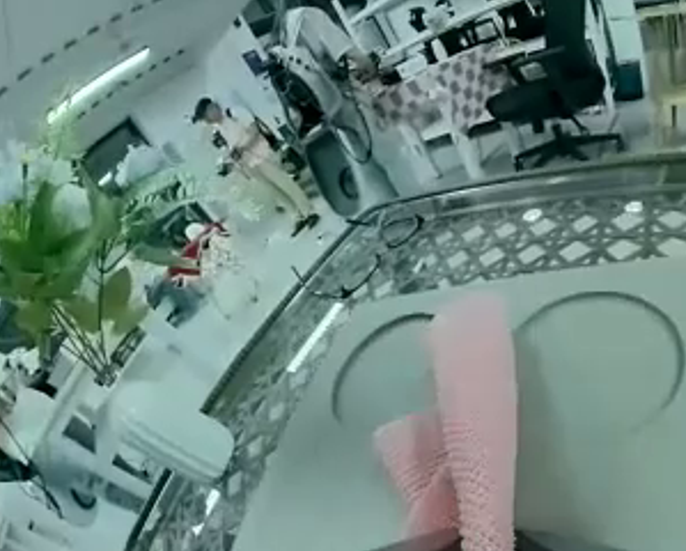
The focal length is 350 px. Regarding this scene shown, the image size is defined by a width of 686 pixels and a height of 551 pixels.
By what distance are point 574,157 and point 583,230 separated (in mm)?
1687

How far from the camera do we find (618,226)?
0.782 feet

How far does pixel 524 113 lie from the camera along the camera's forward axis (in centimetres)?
149.0

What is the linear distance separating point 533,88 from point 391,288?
5.486ft

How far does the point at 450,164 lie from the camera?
2.794 m

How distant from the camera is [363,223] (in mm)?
574

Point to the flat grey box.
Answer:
(661, 446)

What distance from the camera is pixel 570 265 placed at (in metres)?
0.241

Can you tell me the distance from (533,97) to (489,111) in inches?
11.81

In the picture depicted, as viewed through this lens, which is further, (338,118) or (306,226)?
(306,226)

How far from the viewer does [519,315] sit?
0.152 m

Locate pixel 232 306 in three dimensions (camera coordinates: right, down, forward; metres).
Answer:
(-1.035, 0.264, 3.465)

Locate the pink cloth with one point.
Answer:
(471, 402)

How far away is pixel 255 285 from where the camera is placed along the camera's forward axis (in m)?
3.468

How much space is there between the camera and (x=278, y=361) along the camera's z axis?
429 mm

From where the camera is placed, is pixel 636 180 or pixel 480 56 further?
pixel 480 56

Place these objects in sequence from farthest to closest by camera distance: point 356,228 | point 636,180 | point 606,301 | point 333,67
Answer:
point 333,67 > point 356,228 > point 636,180 > point 606,301

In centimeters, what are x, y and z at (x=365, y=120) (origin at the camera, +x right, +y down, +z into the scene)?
(7.8, -78.6, 180.9)

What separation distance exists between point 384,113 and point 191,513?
195.6 cm
